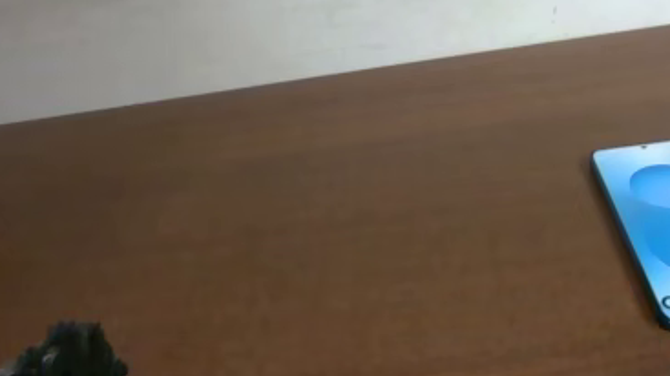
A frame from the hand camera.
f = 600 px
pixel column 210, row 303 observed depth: 14.8 inches.
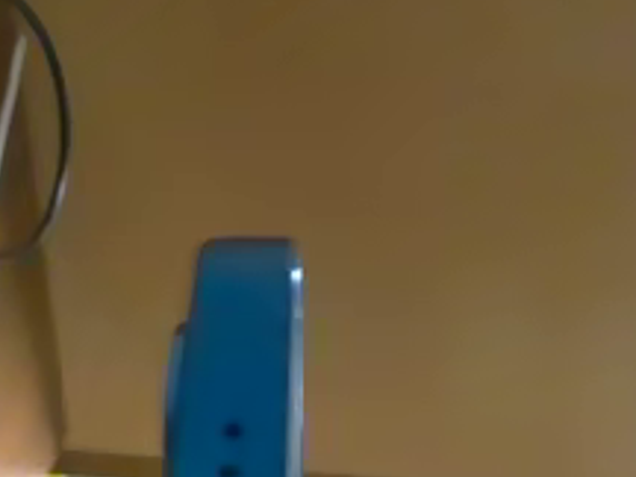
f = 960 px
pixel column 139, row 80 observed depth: 33.3 inches.
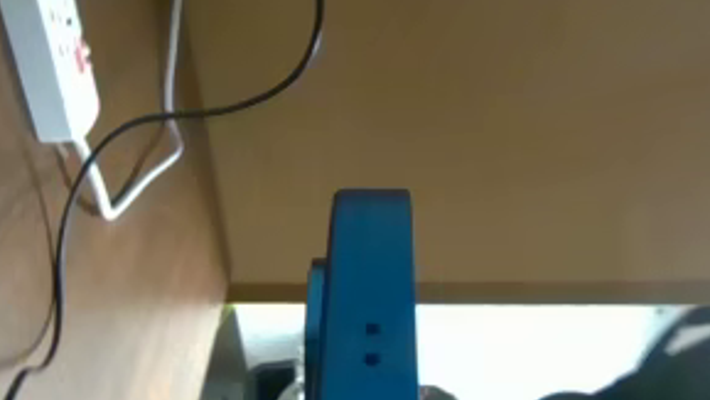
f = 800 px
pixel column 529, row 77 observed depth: 34.9 inches.
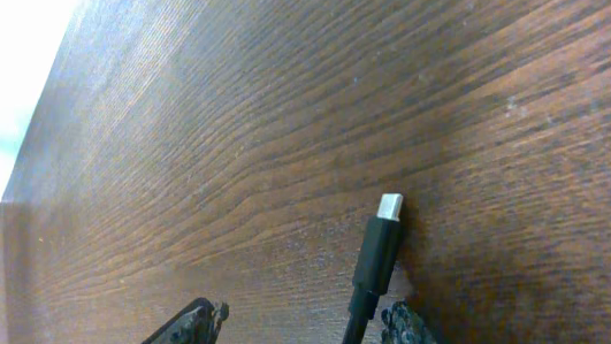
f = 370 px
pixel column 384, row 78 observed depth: 4.1 inches.
